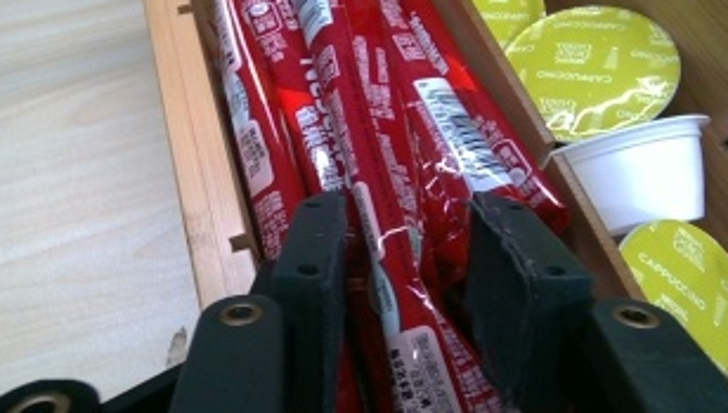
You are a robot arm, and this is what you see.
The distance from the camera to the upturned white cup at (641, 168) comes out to 13.6 centimetres.
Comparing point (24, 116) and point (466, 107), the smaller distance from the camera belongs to point (466, 107).
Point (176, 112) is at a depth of 12.0 centimetres.
